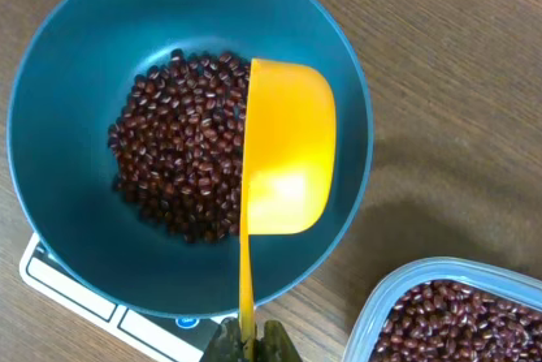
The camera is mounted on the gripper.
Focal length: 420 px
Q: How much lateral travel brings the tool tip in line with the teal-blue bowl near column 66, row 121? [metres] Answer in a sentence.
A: The off-center distance of the teal-blue bowl near column 66, row 121 from the gripper centerline is 0.103 metres left.
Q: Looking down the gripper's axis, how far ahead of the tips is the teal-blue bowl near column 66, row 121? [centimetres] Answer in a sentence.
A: The axial distance from the jaws to the teal-blue bowl near column 66, row 121 is 14.6 centimetres.
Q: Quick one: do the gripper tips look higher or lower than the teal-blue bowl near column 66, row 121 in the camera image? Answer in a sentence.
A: The gripper tips are lower in the camera image.
